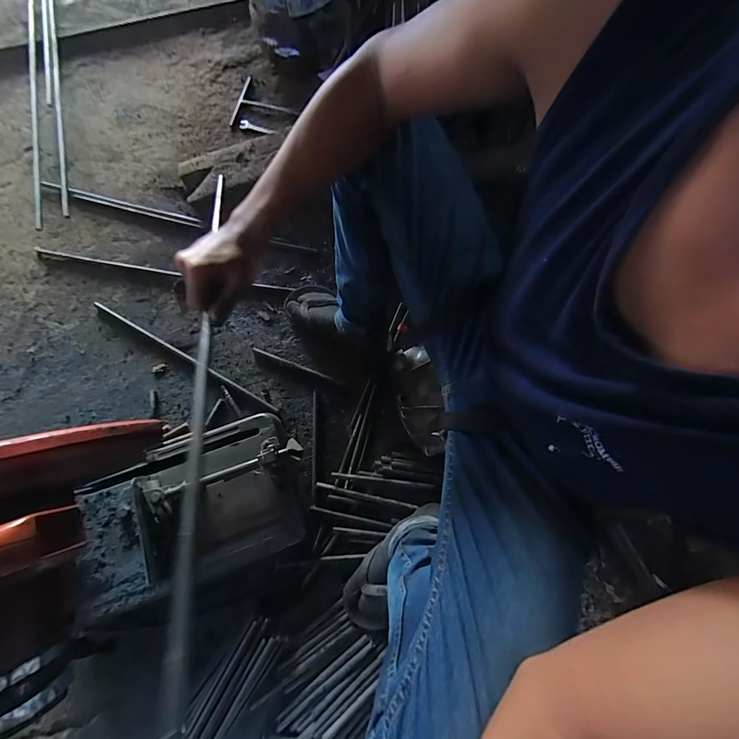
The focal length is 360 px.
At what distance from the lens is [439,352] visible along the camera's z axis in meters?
0.497

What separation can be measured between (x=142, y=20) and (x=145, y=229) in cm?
72.0

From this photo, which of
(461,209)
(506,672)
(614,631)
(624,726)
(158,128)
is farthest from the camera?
(158,128)

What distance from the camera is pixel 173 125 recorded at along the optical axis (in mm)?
950

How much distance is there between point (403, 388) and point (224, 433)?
0.367 m

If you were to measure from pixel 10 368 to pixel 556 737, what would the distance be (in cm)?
108.2

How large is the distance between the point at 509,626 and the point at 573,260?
1.036 feet

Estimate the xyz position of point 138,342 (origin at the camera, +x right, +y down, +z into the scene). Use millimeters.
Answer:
(-517, -60, 796)

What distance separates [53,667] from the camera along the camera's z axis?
0.371m

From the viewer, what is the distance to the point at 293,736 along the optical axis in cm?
62.0

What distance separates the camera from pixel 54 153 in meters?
0.918

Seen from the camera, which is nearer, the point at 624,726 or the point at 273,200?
the point at 624,726

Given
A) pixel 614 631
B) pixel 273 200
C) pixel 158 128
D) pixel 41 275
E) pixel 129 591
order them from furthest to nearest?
pixel 158 128 > pixel 41 275 > pixel 129 591 > pixel 273 200 > pixel 614 631

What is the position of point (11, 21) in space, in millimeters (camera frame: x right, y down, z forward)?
(-1052, -1022, 1046)

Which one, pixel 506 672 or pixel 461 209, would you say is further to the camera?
pixel 461 209

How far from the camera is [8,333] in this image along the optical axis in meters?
0.795

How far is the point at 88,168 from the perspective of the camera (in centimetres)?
90.5

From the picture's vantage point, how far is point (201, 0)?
1.067 metres

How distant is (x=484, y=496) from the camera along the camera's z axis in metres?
0.399

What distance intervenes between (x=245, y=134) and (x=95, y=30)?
60.4cm

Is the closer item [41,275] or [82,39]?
[41,275]

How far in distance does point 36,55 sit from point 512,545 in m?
1.672

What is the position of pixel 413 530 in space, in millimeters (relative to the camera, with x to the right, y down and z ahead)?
(72, 268, 592)
